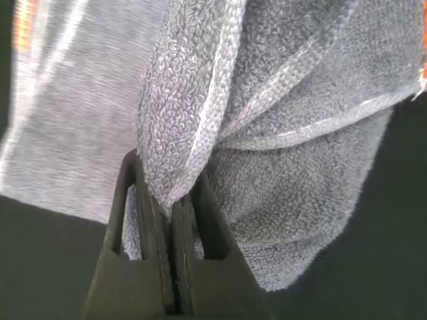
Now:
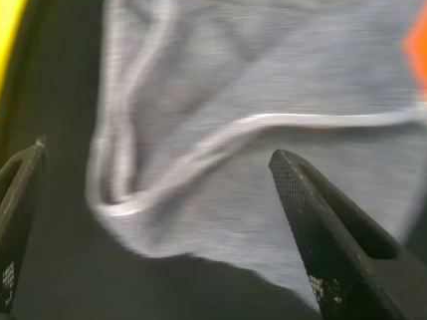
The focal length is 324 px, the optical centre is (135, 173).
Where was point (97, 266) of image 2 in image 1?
[8, 257]
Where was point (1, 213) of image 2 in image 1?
on the gripper
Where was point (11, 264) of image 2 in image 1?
on the gripper
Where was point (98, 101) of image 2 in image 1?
out of view
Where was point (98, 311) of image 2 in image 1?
[14, 307]
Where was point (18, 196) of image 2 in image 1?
on the gripper
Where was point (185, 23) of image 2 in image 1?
out of view
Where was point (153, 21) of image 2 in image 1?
out of view
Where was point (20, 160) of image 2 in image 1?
on the gripper
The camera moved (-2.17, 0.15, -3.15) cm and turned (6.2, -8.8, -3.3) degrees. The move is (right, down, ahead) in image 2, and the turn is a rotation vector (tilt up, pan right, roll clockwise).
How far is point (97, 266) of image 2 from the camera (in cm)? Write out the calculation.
Match in image 1: (8, 257)
Lens distortion: small
Corrected for the turn = (8, 257) rotated by (-6.2, 8.8, 3.3) degrees = (54, 285)
Shift in x = 54 - 97 = -43 px
Pixels from centre = 54 - 135 = -81 px
Depth = (focal length * move right - pixels from centre * move ahead) / shift = (324 * (-2.17) - (-81) * (-3.15)) / (-43) = (-703.08 - 255.15) / (-43) = -958.23 / (-43) = 22.3 cm
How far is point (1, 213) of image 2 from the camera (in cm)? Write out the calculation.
Match in image 1: it moves with the camera, so can't triangulate
Depth by eye ~ 9.1 cm
